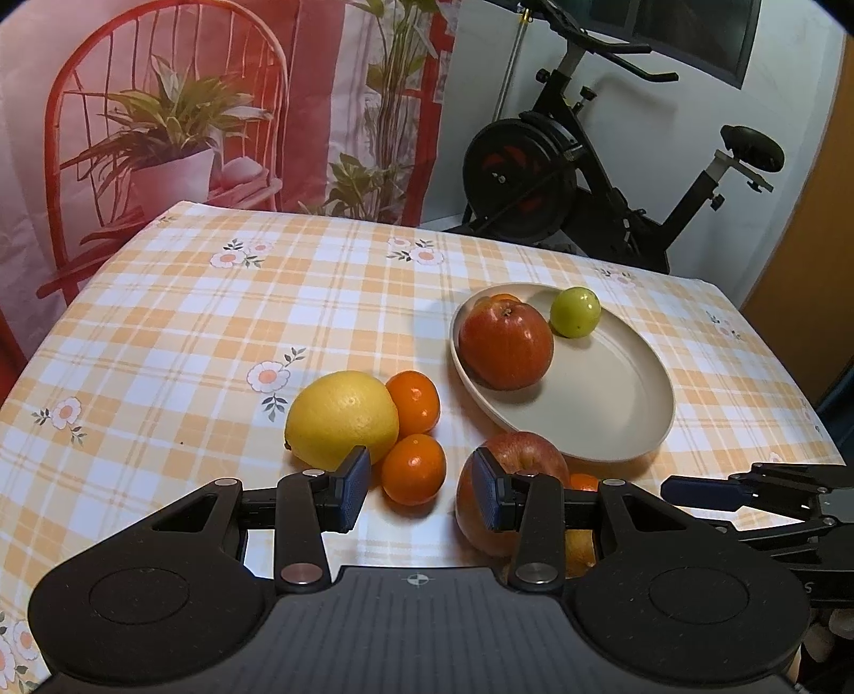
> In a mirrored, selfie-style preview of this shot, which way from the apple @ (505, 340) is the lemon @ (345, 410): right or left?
right
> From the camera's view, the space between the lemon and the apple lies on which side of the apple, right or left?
left
